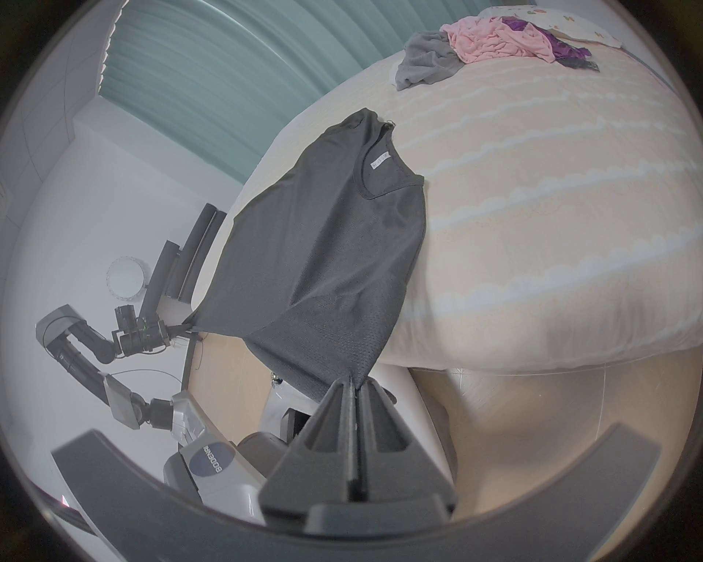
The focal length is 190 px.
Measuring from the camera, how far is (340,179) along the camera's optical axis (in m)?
0.27

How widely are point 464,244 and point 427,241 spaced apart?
3.3 cm

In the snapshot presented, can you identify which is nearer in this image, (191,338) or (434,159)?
(434,159)

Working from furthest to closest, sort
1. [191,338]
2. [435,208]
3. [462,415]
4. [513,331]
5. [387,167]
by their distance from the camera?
1. [191,338]
2. [462,415]
3. [387,167]
4. [435,208]
5. [513,331]

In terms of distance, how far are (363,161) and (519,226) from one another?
0.22 m

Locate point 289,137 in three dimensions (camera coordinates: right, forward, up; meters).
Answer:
(-0.314, 0.788, 0.723)

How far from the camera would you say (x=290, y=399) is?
15.88 inches

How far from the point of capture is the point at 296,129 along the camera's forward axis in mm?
789

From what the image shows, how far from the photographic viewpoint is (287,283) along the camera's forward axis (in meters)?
0.25

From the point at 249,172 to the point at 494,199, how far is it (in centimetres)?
281.7

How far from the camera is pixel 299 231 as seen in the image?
11.06 inches

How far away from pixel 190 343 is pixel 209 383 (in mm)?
904

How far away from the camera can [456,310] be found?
0.13 metres

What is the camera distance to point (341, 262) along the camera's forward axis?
0.21 metres

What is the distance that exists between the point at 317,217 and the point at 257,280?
6.18 inches

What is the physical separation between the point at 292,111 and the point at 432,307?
2072mm

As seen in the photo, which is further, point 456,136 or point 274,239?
point 274,239

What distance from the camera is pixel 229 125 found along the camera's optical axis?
142.9 centimetres

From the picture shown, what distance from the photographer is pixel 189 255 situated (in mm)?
1709

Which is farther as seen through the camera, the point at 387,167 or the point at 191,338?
the point at 191,338

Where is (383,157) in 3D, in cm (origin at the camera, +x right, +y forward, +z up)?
(4.5, 23.5, 17.3)

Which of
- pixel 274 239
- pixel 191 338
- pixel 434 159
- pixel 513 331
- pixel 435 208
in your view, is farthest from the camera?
pixel 191 338

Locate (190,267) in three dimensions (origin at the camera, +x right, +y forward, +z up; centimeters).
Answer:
(-178.5, 171.8, 15.7)
